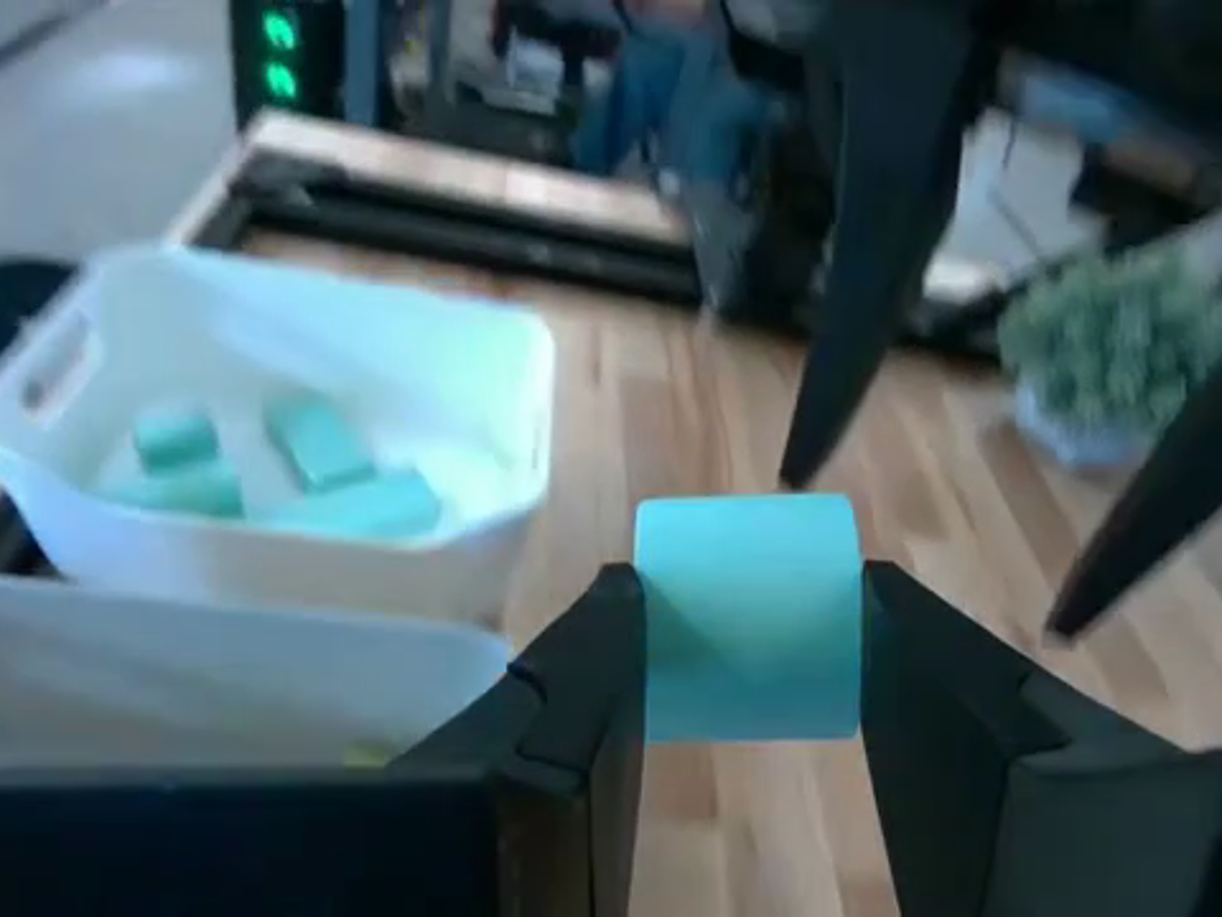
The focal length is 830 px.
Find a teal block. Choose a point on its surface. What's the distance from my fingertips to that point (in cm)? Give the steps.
Where the fingertips would meet: pixel (751, 610), depth ≈ 11.0 cm
Teal block: pixel (744, 620), depth ≈ 10.7 cm
Forward = object depth - fingertip depth = 10.7 - 11.0 = -0.3 cm
Right of the fingertips ≈ -0.1 cm
Down from the fingertips ≈ 0.1 cm
Straight-line distance = √(forward² + right² + down²) = √((-0.3)² + (-0.1)² + 0.1²) = 0.3 cm
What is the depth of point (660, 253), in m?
0.64
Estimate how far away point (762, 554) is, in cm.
11.0
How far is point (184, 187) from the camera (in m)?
2.20
